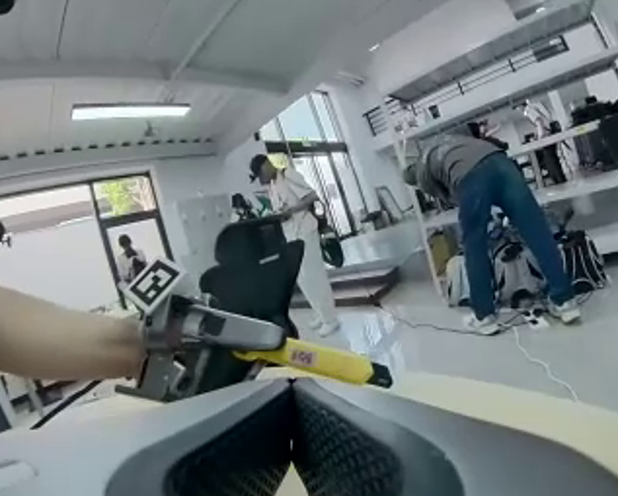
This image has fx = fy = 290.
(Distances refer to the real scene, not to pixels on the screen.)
| Euclidean distance point (351, 315) to point (32, 227) | 4.21 metres |
| measured distance point (535, 338) to point (238, 14) | 3.13 metres |
| point (386, 213) depth | 5.36 metres |
| point (238, 14) depth estimate | 2.04 metres |
| camera depth of point (351, 315) | 2.74 metres |
| point (535, 338) depth estimate | 1.34 metres |
| closer: point (425, 289) or point (433, 336) | point (433, 336) |
